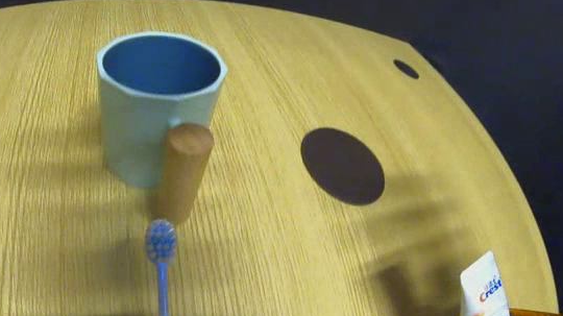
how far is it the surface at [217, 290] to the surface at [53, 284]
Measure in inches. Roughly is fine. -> About 4 inches.
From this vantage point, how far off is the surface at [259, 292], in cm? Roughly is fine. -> About 21 centimetres.
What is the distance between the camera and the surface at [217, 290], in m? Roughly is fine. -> About 0.20 metres.
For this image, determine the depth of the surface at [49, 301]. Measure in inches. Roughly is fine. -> About 6 inches.
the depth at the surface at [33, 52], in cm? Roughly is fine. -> About 29 centimetres.
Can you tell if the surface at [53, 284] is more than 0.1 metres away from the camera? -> Yes.
